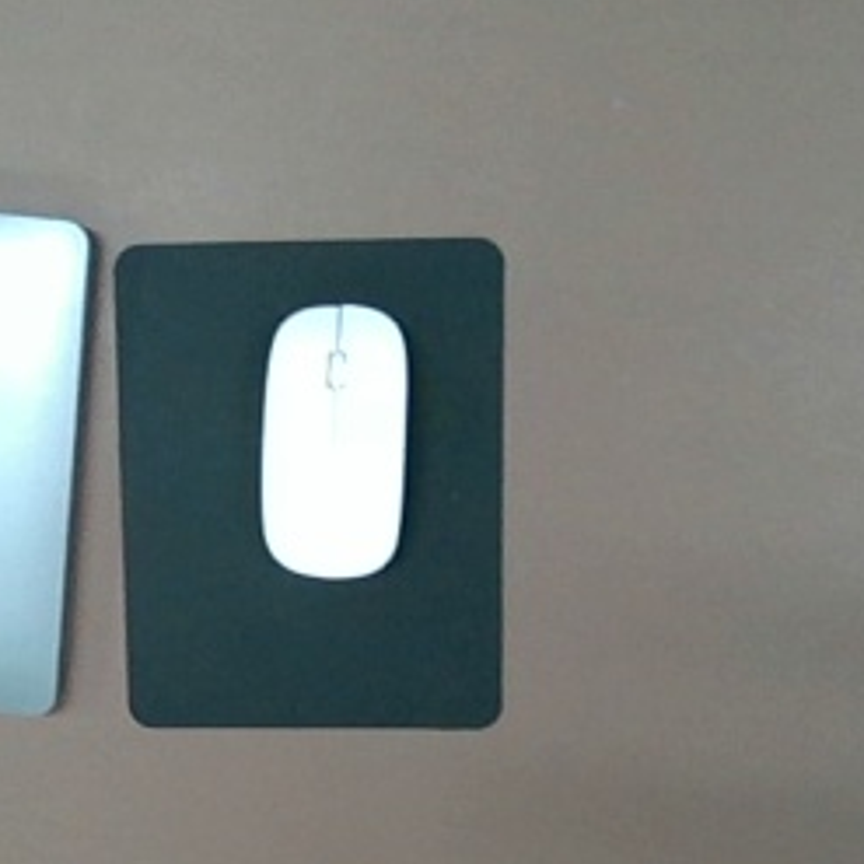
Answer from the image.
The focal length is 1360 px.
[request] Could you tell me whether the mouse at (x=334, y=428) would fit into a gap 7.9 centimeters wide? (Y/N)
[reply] Y
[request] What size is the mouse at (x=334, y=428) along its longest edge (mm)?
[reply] Around 113 millimeters
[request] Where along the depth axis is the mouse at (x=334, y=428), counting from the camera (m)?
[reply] Around 0.559 meters
